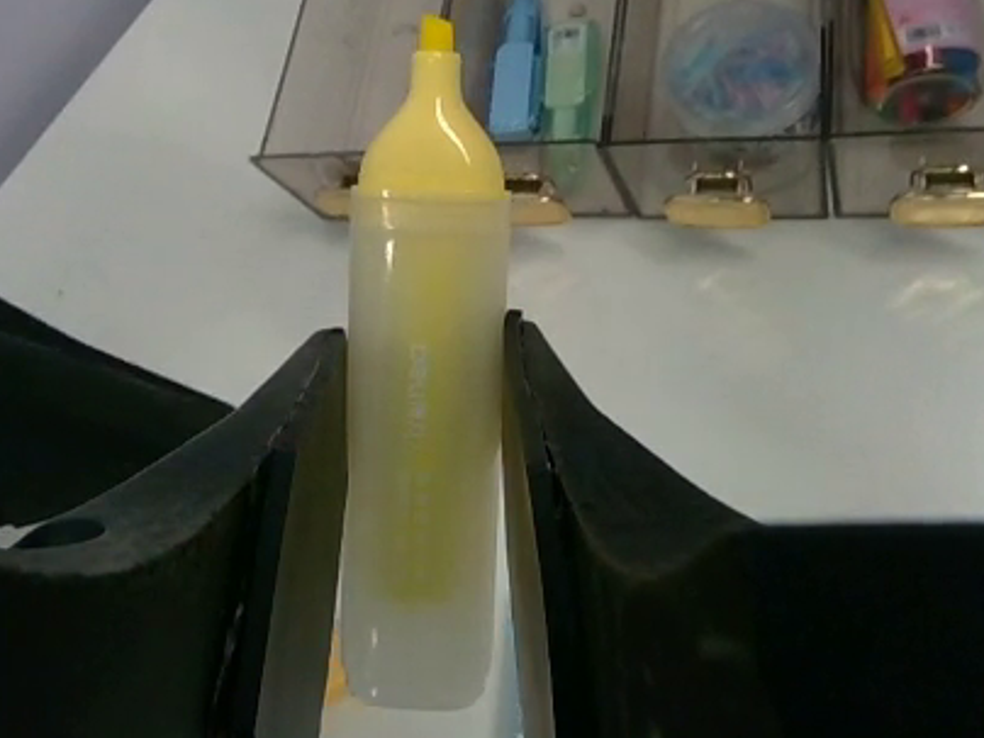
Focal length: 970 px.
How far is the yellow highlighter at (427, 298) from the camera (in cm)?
14.2
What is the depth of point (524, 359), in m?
0.126
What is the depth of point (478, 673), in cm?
14.4
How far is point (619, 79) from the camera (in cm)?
40.4
